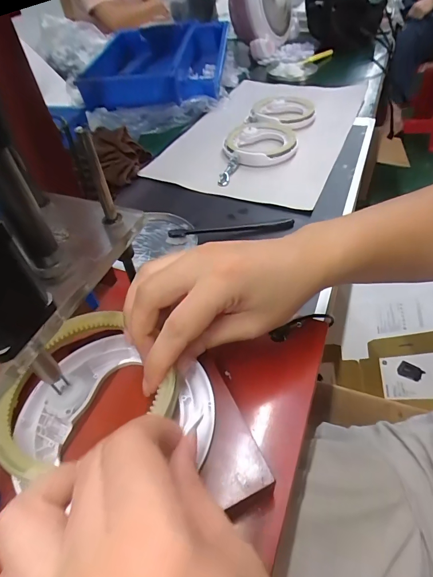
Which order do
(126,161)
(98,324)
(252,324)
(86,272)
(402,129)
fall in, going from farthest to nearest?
(402,129)
(126,161)
(98,324)
(252,324)
(86,272)

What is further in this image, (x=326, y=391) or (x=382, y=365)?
(x=382, y=365)

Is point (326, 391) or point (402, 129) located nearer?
point (326, 391)

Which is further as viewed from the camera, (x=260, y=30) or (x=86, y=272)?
(x=260, y=30)

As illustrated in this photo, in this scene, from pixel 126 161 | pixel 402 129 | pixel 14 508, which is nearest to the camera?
pixel 14 508

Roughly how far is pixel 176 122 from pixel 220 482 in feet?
2.410

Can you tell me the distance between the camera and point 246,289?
226 millimetres

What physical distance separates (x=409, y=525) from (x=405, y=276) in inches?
9.41

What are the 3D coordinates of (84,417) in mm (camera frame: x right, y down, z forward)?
(-93, 91, 245)

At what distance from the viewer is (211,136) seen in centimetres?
76.9

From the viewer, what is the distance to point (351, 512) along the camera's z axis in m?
0.335

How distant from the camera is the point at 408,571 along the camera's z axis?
314 mm

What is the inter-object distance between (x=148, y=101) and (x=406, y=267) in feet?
2.016

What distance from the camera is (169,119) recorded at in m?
0.751

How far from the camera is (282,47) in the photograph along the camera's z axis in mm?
1005

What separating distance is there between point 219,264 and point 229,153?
1.468 ft

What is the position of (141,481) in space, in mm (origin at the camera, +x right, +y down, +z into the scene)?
(-28, 72, 129)

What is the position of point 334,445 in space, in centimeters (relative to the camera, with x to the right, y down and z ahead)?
(13.0, 17.3, 38.3)

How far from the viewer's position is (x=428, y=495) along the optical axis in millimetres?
348

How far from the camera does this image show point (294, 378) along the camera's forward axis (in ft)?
0.989

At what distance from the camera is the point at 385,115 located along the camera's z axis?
170.5cm

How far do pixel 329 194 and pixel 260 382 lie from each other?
347 mm

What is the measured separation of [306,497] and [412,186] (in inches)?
76.13
